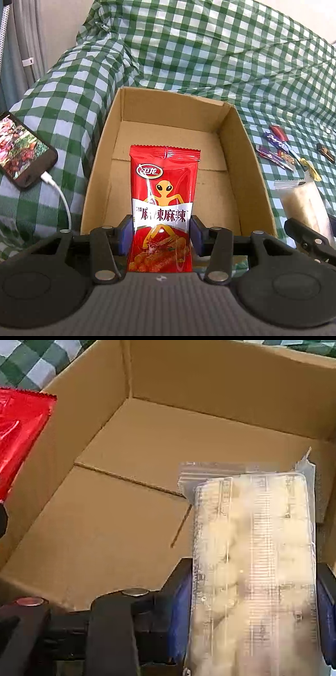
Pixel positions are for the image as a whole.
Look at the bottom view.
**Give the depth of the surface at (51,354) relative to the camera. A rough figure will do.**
48 centimetres.

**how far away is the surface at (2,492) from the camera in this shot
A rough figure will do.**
22 centimetres.

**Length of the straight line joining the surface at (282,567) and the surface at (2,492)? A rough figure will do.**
14 centimetres.

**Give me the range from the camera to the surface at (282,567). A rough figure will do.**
13 centimetres.

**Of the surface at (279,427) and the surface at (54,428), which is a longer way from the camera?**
The surface at (279,427).

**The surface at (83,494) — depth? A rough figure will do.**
47 centimetres.

